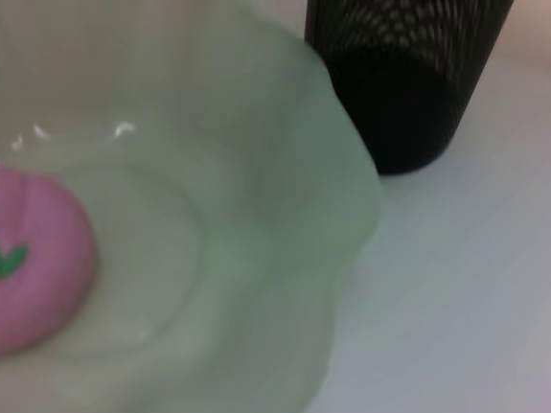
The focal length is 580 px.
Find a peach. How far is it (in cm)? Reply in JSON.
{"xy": [33, 271], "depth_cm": 21.7}
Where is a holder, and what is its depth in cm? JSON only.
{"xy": [401, 76], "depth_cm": 22.7}
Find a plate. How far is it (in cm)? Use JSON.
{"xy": [278, 286], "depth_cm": 24.4}
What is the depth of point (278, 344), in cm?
23.3
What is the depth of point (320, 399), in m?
0.23
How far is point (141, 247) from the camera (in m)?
0.26
